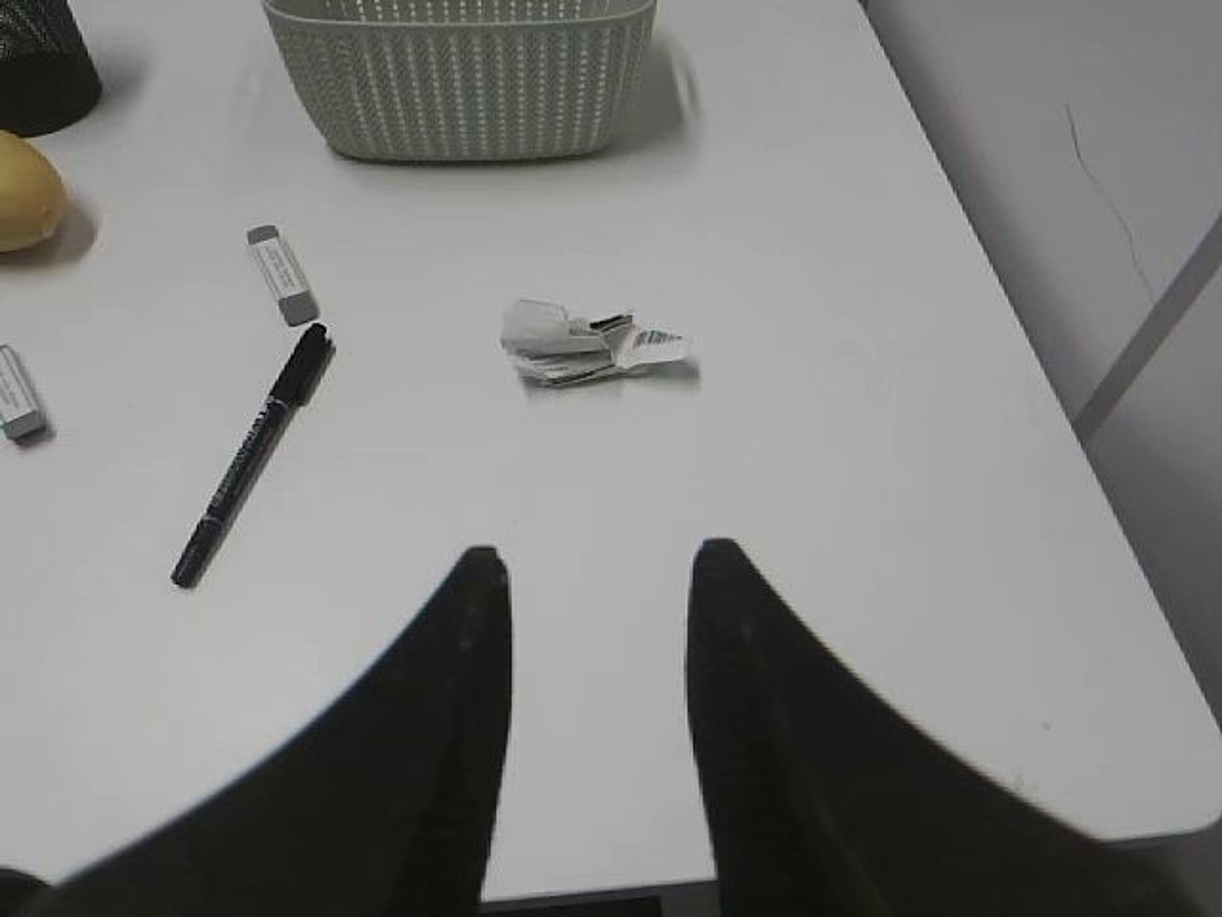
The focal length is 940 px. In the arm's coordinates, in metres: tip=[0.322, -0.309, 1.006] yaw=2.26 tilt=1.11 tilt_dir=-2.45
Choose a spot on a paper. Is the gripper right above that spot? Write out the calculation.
Paper: pixel (589, 344)
Going straight down, the gripper lands: below the image
Error right in the image ≈ -0.004 m
Error up in the image ≈ 0.230 m
Image right, in the arm's axes = (cos(yaw), sin(yaw)) = (cos(2.26), sin(2.26)) = (-0.636, 0.772)
Image up, in the arm's axes = (-sin(yaw), cos(yaw)) = (-0.772, -0.636)
Move = error right * image right + error up * image up = -0.004 * (-0.636, 0.772) + 0.230 * (-0.772, -0.636) = (-0.175, -0.149) m
Target = tip + move = (0.322, -0.309) + (-0.175, -0.149) = (0.147, -0.458) m
Length of the move = sqrt((-0.175)^2 + (-0.149)^2) = 0.230 m
Lined up (within 0.02 m)? 0.230 >= 0.02, so no
